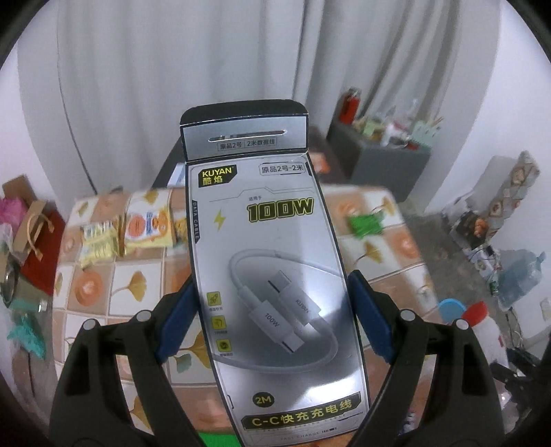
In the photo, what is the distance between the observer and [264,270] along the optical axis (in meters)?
0.107

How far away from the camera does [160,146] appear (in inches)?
34.29

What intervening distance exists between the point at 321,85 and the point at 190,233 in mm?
941

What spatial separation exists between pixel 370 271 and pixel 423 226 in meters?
1.095

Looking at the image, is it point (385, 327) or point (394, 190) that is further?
point (394, 190)

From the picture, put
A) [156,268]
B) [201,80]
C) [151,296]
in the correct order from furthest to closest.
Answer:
[201,80] → [156,268] → [151,296]

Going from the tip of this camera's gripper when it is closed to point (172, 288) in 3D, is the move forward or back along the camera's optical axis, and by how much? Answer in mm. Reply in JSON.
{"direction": "forward", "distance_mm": 141}

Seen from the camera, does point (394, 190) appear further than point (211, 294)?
Yes

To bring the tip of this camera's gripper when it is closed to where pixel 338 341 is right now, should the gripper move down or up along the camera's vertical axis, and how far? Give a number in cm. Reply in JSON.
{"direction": "down", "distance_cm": 2.8}

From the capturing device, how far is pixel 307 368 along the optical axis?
8.6 cm

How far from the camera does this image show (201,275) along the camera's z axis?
0.338 feet

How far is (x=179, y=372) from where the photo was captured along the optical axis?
0.193 meters

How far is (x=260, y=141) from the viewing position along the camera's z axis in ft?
0.420

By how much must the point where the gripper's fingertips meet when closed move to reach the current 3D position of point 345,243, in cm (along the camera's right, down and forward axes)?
(12.2, 1.0, 23.3)

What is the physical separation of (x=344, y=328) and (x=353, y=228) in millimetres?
307

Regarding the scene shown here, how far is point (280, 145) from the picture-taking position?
13.2 cm

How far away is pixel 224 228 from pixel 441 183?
139.9 cm

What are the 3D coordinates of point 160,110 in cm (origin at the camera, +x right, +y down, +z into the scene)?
(-51.7, -48.0, 74.5)

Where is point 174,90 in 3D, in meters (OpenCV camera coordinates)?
(-0.436, -0.545, 0.701)

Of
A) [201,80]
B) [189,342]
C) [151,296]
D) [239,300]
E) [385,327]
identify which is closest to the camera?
[385,327]

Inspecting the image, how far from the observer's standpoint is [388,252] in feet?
1.177

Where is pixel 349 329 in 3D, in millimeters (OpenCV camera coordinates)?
(38, 58, 95)

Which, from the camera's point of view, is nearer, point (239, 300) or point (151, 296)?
point (239, 300)

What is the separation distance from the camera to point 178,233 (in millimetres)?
321

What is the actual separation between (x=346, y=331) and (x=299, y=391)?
0.132ft

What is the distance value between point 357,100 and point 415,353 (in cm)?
109.4

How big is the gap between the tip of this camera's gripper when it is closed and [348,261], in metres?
0.242
